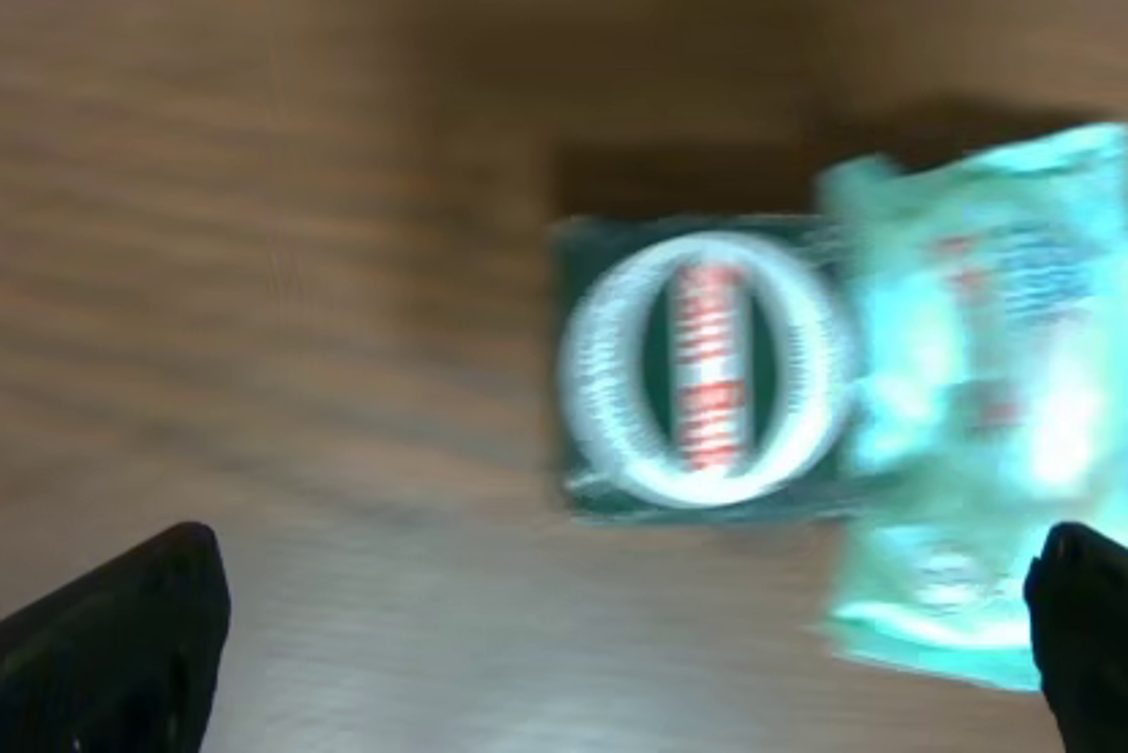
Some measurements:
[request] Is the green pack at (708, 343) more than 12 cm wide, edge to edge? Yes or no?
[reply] no
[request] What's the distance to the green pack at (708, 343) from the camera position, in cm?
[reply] approximately 18.2 cm
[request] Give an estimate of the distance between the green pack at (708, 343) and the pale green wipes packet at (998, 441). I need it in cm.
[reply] approximately 6.1 cm
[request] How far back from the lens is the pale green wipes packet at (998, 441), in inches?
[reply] approximately 7.0 in
